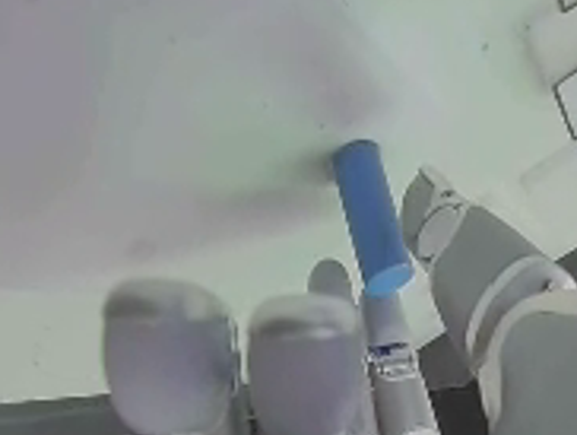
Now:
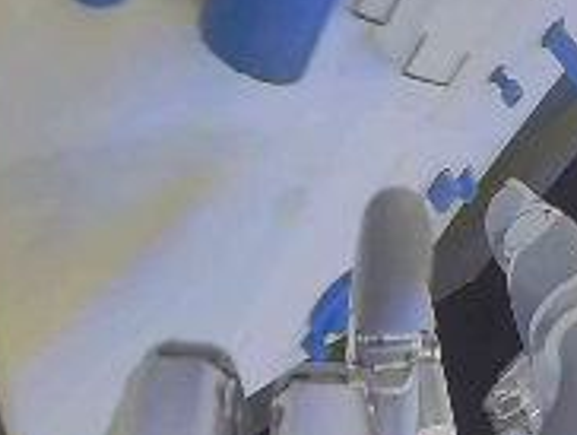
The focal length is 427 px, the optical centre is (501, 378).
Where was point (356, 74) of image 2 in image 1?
[493, 64]
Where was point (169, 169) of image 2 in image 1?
out of view
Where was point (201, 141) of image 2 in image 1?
out of view
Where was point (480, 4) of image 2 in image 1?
out of view
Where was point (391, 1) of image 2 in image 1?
out of view
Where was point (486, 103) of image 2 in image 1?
out of view
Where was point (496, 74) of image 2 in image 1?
out of view
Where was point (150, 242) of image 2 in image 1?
[181, 84]
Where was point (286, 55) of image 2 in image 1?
out of view
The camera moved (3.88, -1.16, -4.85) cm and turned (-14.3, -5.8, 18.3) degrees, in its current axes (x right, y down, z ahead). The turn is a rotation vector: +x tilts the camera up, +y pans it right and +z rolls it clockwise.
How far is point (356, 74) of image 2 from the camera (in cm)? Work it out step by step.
In image 1: (493, 64)
Lens distortion: too large to triangulate
Depth by eye ≈ 15.9 cm
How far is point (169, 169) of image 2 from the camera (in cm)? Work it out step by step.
In image 1: out of view, so can't triangulate
Depth by eye ≈ 11.2 cm
